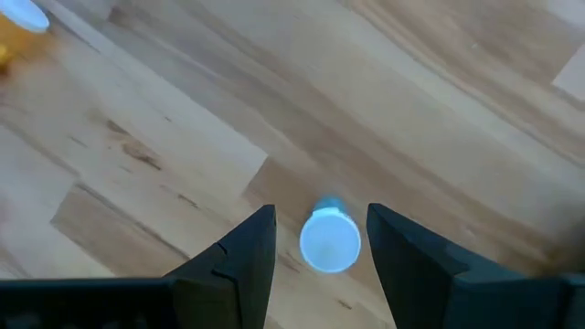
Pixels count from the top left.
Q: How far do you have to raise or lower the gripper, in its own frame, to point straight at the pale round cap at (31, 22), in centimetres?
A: Up by 7.5 centimeters
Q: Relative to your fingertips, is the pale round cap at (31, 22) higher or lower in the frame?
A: Higher
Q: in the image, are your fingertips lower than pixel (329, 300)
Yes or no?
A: No
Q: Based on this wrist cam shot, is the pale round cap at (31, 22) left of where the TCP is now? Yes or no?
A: Yes
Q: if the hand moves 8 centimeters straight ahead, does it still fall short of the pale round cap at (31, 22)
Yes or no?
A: Yes
